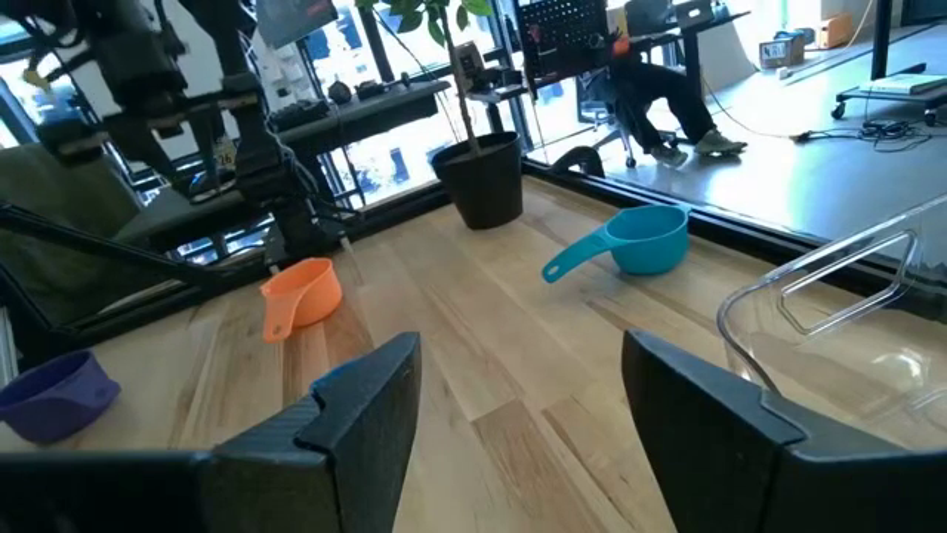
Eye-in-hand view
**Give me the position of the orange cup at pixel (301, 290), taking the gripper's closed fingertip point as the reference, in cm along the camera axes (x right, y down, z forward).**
(-20.1, 0.5, 39.6)

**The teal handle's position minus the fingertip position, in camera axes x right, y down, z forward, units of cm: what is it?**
(9.0, -4.0, 30.9)

